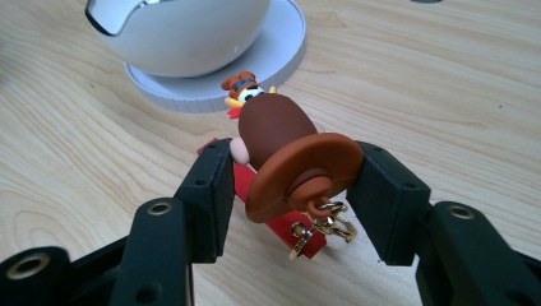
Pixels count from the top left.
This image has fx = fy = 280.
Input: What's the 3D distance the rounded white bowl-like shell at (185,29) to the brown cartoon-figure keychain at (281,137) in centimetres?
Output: 10.6
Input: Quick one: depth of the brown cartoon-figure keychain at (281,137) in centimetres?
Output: 9.6
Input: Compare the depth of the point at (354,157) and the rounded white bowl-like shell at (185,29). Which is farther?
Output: rounded white bowl-like shell at (185,29)
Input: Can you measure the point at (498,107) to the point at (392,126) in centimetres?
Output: 7.6
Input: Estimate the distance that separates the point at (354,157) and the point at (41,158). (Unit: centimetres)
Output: 24.0
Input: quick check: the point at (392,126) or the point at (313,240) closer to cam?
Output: point at (313,240)
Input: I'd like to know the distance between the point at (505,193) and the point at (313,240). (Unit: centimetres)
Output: 11.9
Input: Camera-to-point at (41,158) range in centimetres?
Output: 21.5
